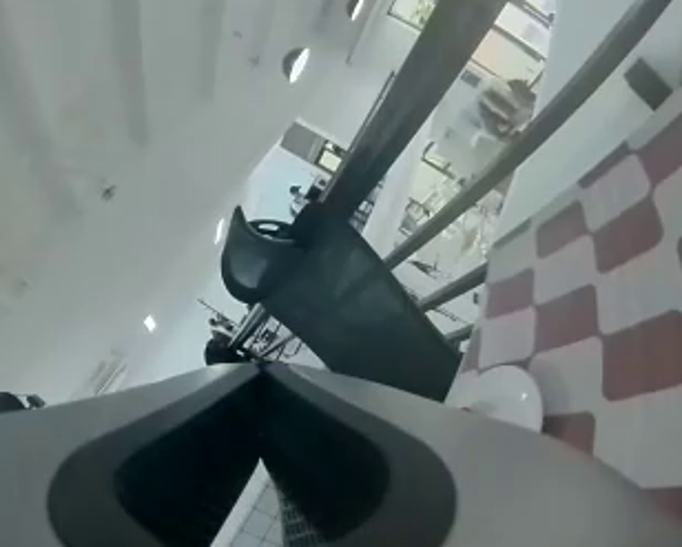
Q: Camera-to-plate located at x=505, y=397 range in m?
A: About 0.41 metres
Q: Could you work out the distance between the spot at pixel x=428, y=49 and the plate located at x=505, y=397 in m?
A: About 0.48 metres
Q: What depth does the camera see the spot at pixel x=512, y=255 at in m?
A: About 0.54 metres
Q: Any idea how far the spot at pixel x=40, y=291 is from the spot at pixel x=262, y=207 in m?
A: About 3.80 metres
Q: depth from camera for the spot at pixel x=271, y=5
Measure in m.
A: About 3.90 metres
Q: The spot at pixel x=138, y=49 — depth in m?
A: About 2.77 metres
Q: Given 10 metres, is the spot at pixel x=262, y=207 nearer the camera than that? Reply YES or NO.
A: YES
